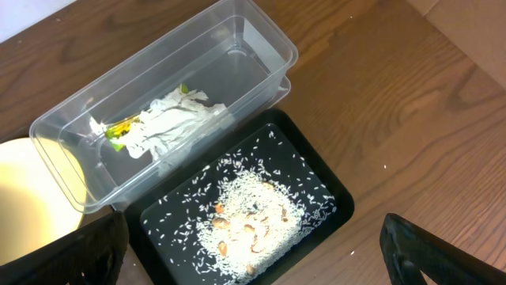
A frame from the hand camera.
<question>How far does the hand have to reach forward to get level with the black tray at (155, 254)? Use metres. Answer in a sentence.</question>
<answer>Along where the gripper points, the separation between its tips and the black tray at (155, 254) is 0.188 metres.</answer>
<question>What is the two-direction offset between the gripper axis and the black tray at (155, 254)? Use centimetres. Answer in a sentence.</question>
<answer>Aligning the claw with the black tray at (155, 254) in the end effector's frame takes 13.5 centimetres to the left and 22.2 centimetres down.</answer>
